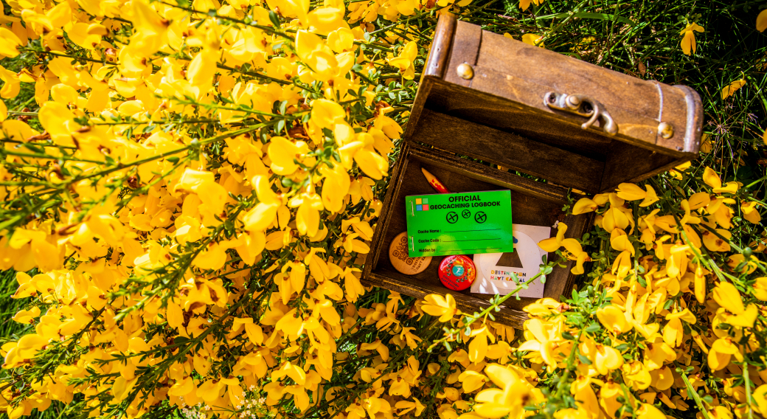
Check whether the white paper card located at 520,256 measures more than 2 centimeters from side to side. yes
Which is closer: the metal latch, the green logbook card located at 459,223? the metal latch
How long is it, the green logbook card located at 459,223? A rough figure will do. 9 centimeters
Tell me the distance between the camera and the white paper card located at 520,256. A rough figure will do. 46 centimeters
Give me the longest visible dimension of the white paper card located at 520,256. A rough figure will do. 9 centimeters
